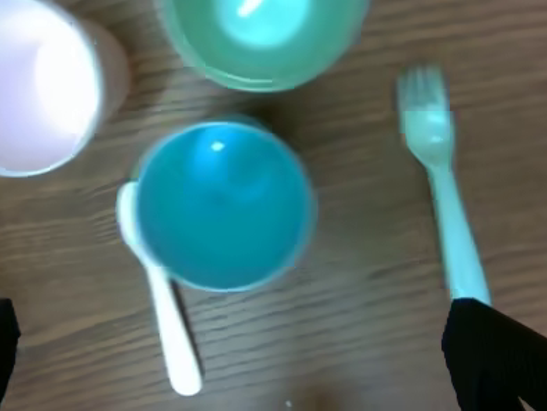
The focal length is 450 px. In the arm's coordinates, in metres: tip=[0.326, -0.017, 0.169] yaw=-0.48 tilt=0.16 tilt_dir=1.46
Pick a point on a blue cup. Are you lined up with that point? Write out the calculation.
Blue cup: pixel (222, 211)
Where the gripper would land: (239, 168)
Gap right in the image ≈ -0.007 m
Gap up in the image ≈ -0.021 m
Image right, in the arm's axes = (cos(yaw), sin(yaw)) = (cos(-0.48), sin(-0.48)) = (0.887, -0.462)
Image up, in the arm's axes = (-sin(yaw), cos(yaw)) = (0.462, 0.887)
Move = gap right · image right + gap up · image up = -0.007 · (0.887, -0.462) + (-0.021) · (0.462, 0.887) = (-0.016, -0.015) m
Goal = tip + move = (0.326, -0.017) + (-0.016, -0.015) = (0.310, -0.032) m
Length of the move = √((-0.016)² + (-0.015)²) = 0.022 m
Lined up (within 0.02 m)? 0.022 ≥ 0.02, so no
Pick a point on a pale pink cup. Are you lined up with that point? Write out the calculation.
Pale pink cup: pixel (22, 70)
Where the gripper would land: (239, 168)
Gap right in the image ≈ -0.112 m
Gap up in the image ≈ 0.041 m
Image right, in the arm's axes = (cos(yaw), sin(yaw)) = (cos(-0.48), sin(-0.48)) = (0.887, -0.462)
Image up, in the arm's axes = (-sin(yaw), cos(yaw)) = (0.462, 0.887)
Move = gap right · image right + gap up · image up = -0.112 · (0.887, -0.462) + 0.041 · (0.462, 0.887) = (-0.080, 0.088) m
Goal = tip + move = (0.326, -0.017) + (-0.080, 0.088) = (0.246, 0.071) m
Length of the move = √((-0.080)² + 0.088²) = 0.119 m
Lined up (within 0.02 m)? 0.119 ≥ 0.02, so no
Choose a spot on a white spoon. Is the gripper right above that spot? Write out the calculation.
White spoon: pixel (182, 368)
Where the gripper would land: (239, 168)
Gap right in the image ≈ -0.039 m
Gap up in the image ≈ -0.160 m
Image right, in the arm's axes = (cos(yaw), sin(yaw)) = (cos(-0.48), sin(-0.48)) = (0.887, -0.462)
Image up, in the arm's axes = (-sin(yaw), cos(yaw)) = (0.462, 0.887)
Move = gap right · image right + gap up · image up = -0.039 · (0.887, -0.462) + (-0.160) · (0.462, 0.887) = (-0.109, -0.124) m
Goal = tip + move = (0.326, -0.017) + (-0.109, -0.124) = (0.217, -0.141) m
Length of the move = √((-0.109)² + (-0.124)²) = 0.165 m
Lined up (within 0.02 m)? 0.165 ≥ 0.02, so no
